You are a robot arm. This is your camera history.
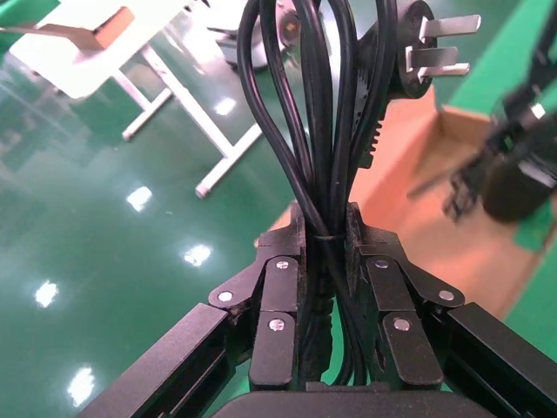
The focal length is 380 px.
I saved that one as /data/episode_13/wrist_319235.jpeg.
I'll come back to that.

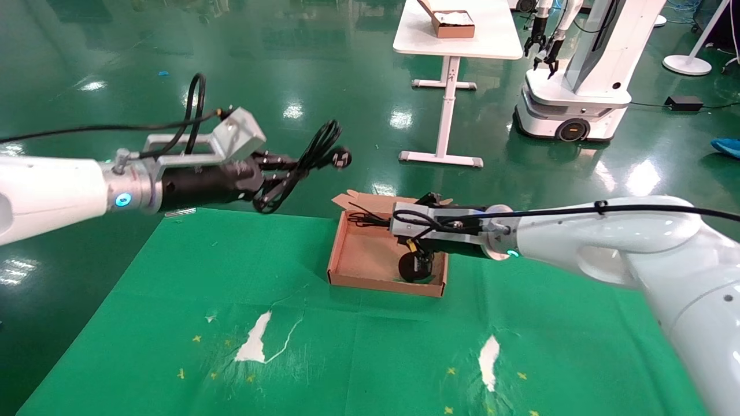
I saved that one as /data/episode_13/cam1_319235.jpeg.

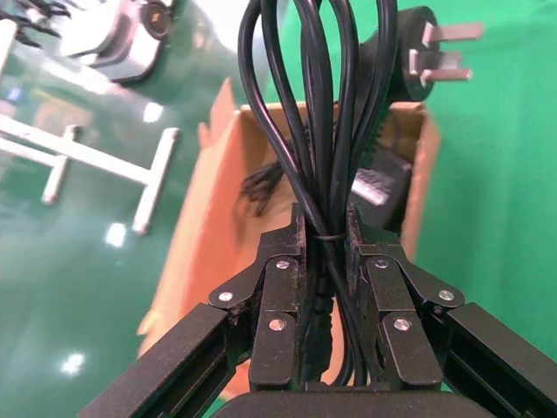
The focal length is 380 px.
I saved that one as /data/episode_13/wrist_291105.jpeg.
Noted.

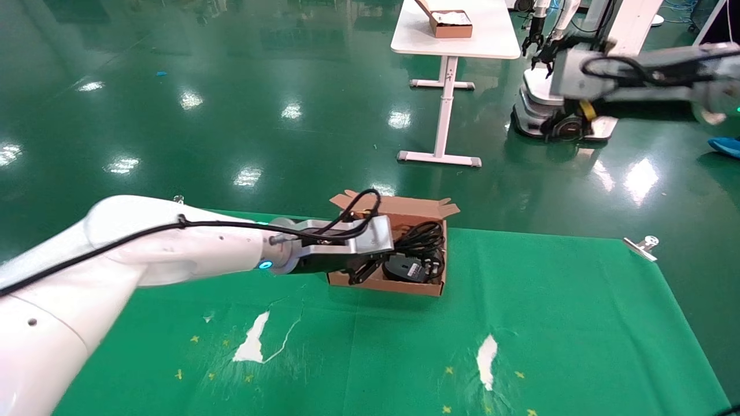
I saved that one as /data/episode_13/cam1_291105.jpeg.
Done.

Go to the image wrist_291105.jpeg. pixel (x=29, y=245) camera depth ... 2.02 metres
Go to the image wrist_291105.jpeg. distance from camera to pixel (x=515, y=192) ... 0.26 metres
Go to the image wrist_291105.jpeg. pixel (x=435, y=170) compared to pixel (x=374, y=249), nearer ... pixel (x=374, y=249)
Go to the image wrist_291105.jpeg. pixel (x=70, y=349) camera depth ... 1.61 metres
